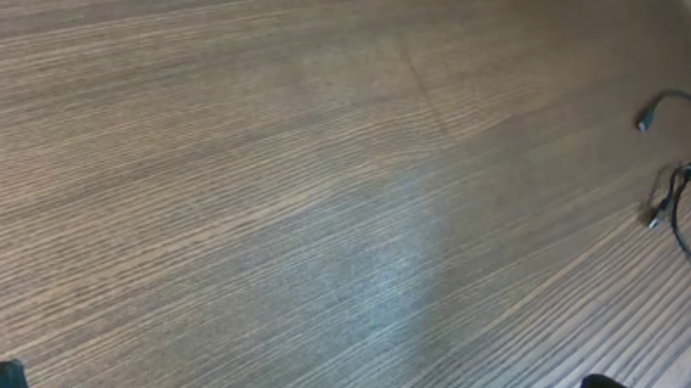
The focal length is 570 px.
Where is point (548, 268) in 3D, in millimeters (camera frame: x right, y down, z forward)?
(148, 55, 426)

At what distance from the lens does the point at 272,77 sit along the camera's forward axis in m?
0.373

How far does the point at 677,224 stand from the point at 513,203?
19.6 centimetres

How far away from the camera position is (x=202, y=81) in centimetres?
34.6

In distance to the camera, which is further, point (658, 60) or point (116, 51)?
point (658, 60)

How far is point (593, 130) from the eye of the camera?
52.1 centimetres

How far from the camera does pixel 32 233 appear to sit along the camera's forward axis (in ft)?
0.875

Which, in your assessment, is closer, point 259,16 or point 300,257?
point 300,257

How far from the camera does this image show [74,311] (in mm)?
262

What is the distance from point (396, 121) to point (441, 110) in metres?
0.046

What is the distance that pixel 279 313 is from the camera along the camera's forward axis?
312mm

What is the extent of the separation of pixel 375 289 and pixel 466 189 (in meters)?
0.116

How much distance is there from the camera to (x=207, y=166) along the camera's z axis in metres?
0.326

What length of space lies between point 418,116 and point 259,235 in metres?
0.164

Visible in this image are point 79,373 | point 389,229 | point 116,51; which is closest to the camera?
point 79,373

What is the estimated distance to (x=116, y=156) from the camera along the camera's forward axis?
0.302m

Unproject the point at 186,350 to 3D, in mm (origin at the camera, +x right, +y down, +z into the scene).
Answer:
(-80, 79, 280)

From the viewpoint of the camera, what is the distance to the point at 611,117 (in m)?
0.542

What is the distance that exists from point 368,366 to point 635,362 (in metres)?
0.229

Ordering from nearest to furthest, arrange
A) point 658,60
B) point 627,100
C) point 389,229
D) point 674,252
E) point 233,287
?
point 233,287 → point 389,229 → point 674,252 → point 627,100 → point 658,60

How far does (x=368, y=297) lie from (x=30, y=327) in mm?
183

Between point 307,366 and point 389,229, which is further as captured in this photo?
point 389,229

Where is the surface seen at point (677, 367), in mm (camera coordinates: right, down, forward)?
(255, 134, 451)
